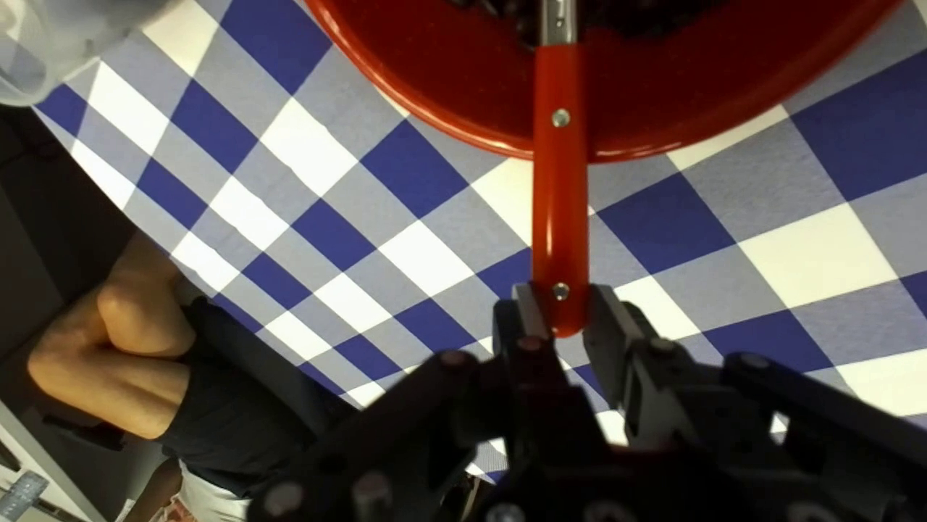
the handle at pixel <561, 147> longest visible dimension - 8.8 cm
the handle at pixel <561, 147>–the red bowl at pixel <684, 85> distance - 4.1 cm
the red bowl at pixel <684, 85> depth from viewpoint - 15.8 cm
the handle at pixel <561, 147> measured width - 1.6 cm
